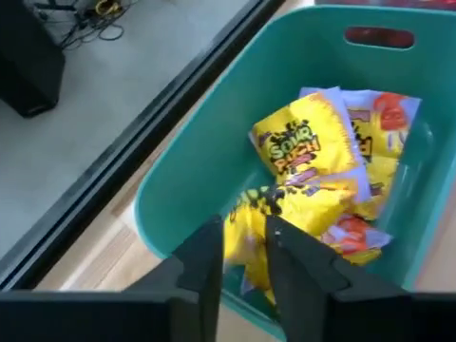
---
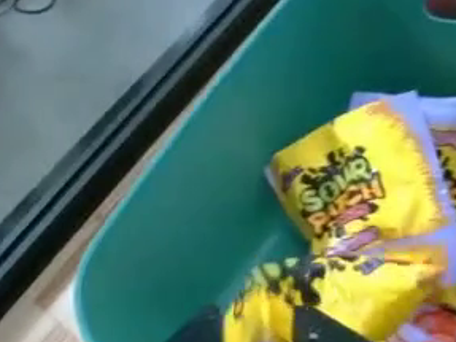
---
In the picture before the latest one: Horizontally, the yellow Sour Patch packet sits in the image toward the right.
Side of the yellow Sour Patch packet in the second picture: right.
